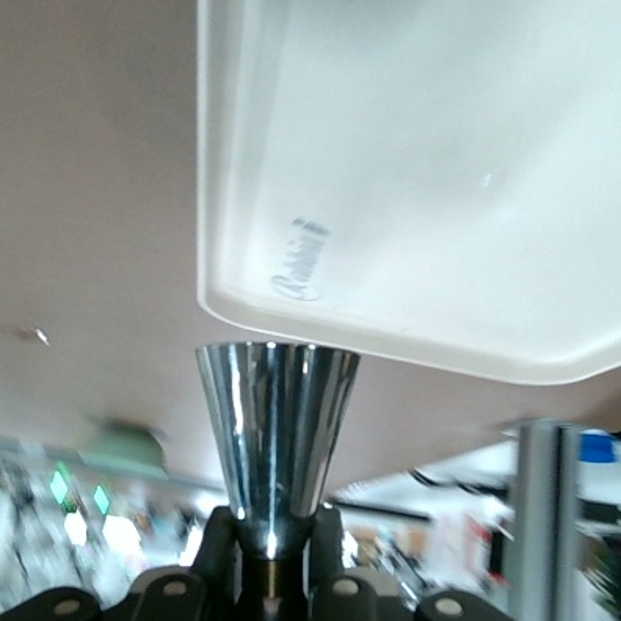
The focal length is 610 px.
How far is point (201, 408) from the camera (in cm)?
68.1
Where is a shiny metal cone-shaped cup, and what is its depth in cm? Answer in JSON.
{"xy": [278, 395], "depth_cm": 13.5}
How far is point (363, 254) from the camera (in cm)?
27.2
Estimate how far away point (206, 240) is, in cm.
27.0
